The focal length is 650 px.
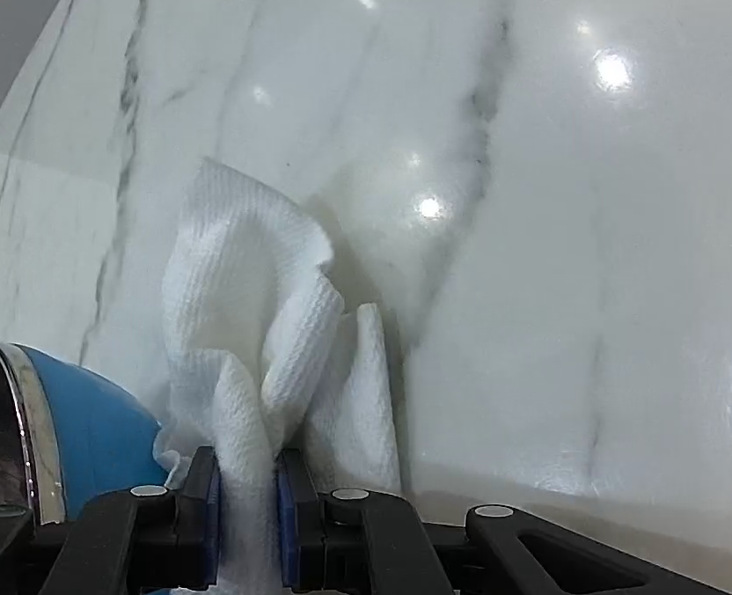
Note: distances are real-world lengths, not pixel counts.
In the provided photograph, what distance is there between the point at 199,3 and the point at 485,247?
0.183m

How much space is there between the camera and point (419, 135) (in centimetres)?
15.4

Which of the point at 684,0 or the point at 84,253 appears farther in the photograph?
the point at 84,253

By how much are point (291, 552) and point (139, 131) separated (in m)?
0.219

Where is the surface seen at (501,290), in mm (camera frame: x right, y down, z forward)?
(28, -1, 132)

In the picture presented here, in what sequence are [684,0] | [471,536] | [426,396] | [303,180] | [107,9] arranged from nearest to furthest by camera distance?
1. [471,536]
2. [684,0]
3. [426,396]
4. [303,180]
5. [107,9]

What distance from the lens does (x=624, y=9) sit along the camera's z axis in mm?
120

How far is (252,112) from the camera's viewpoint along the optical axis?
205 millimetres

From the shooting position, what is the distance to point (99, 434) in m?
0.143

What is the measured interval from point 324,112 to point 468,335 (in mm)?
81

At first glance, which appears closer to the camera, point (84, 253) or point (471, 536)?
point (471, 536)

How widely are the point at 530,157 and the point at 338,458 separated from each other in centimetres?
7.4

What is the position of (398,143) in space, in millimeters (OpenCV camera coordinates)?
(9, -37, 158)

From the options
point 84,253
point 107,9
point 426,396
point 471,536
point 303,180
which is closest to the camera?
point 471,536

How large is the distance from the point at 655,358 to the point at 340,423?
0.215 ft

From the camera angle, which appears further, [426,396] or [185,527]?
[426,396]

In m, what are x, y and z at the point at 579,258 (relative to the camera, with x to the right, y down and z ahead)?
(0.041, -0.007, 0.121)

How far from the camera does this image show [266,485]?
0.396 ft

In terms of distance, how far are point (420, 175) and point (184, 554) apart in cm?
9.9

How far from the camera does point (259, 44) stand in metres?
0.210

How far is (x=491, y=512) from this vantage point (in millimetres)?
93

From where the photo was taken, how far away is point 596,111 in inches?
4.81

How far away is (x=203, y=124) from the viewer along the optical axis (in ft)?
0.740
